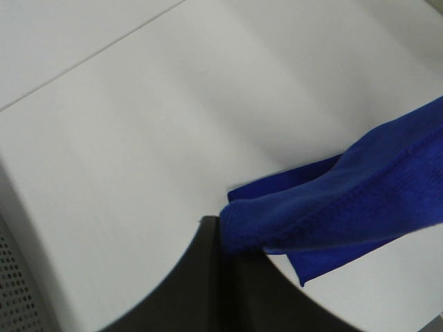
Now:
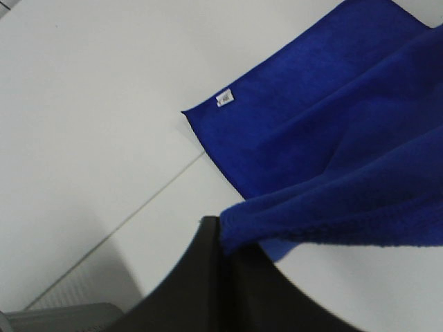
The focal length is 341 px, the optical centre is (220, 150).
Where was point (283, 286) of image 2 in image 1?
on the gripper
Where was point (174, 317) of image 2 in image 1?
on the gripper
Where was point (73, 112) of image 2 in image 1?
out of view
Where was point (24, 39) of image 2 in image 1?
out of view
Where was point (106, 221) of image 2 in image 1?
out of view
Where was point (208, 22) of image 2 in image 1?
out of view
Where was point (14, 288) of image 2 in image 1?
out of view
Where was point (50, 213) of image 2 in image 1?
out of view
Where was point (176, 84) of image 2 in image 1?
out of view
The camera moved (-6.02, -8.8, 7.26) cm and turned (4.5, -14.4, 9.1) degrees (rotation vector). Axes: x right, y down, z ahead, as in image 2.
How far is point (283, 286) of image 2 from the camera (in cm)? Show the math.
Match in image 1: it moves with the camera, so can't triangulate
Estimated depth ≈ 7.5 cm
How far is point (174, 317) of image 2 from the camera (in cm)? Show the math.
Match in image 1: it moves with the camera, so can't triangulate
Estimated depth ≈ 6.2 cm
